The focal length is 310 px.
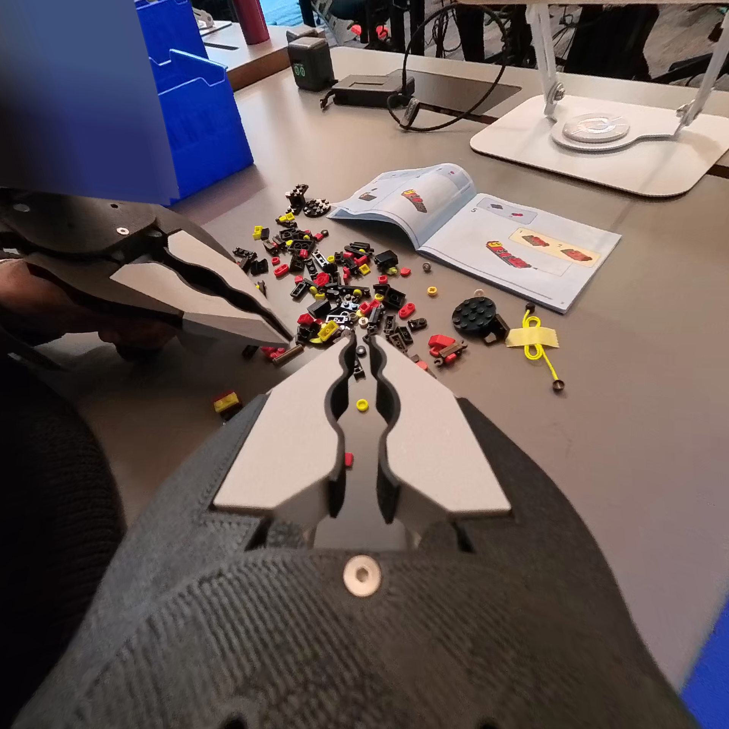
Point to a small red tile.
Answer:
(349,458)

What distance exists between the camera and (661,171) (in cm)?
28.8

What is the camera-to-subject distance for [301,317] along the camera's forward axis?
0.258 meters

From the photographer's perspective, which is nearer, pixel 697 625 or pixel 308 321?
pixel 697 625

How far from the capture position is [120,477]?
0.209 metres

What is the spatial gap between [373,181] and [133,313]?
0.303 m

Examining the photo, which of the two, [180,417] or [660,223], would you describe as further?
[660,223]

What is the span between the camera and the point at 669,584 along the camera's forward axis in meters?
0.138

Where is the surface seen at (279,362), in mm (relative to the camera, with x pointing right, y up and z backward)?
(-66, 1, -238)

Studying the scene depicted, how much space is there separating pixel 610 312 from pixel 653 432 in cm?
9.0

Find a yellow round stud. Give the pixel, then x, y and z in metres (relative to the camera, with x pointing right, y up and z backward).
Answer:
(362, 404), at (-0.001, -0.028, -0.210)

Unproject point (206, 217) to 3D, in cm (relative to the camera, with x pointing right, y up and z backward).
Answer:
(-19.7, 18.3, -38.2)

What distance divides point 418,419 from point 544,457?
13.1cm

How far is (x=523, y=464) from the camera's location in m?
0.073

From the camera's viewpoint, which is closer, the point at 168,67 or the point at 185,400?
the point at 185,400

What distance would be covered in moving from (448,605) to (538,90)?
612mm

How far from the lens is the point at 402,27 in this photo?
1.969 metres

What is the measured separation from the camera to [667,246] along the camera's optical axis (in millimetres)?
244

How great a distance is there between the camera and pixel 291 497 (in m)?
0.065
